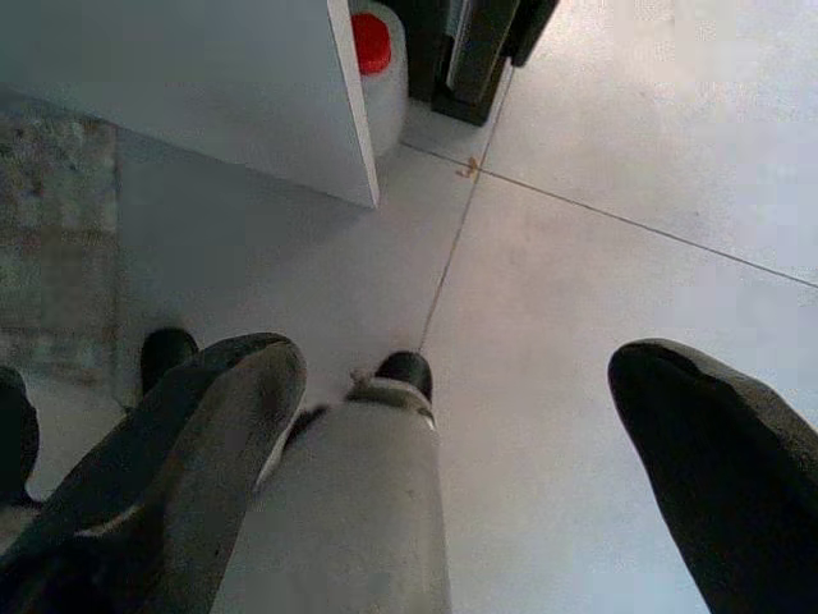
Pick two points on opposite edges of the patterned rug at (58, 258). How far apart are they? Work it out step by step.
Real size ≈ 32.3 cm
Edge pixels: (58, 110), (58, 375)
Size in the image = 375 - 110 = 265 px
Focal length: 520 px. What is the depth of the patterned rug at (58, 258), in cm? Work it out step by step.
Distance from the camera = focal length * real size / size in the image = 520 * 32.3 / 265 = 63.4 cm
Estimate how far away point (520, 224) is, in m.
0.625
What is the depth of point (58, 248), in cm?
62.4
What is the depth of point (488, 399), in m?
0.632
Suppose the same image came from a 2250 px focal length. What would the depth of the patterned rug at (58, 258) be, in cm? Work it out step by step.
Distance from the camera = focal length * real size / size in the image = 2250 * 32.3 / 265 = 274.2 cm
